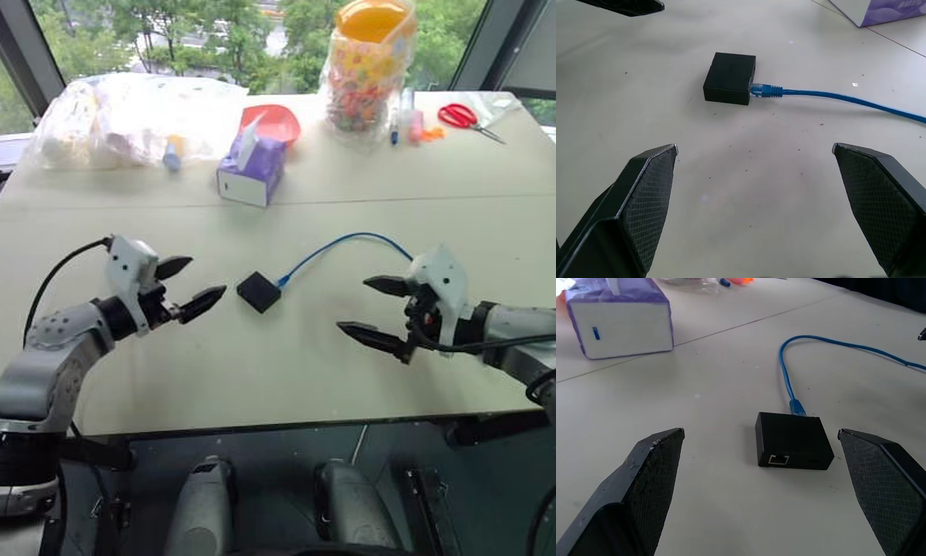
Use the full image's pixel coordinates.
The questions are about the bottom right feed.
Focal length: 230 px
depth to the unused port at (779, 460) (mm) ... 162
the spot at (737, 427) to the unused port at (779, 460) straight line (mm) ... 45
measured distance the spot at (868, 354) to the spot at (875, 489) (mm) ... 322
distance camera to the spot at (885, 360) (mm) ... 331
